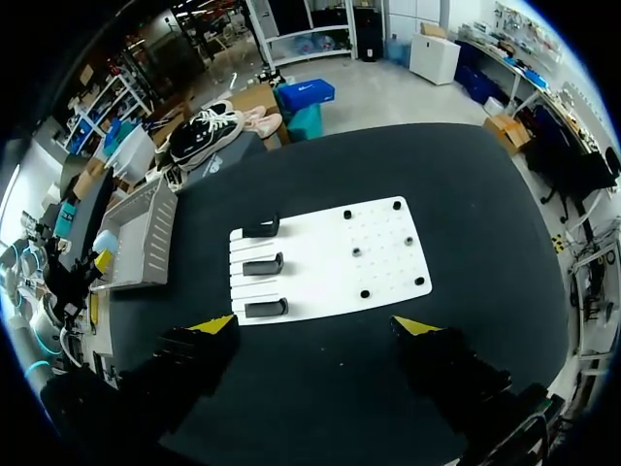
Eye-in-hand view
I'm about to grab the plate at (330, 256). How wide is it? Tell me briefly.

Maybe 0.16 meters.

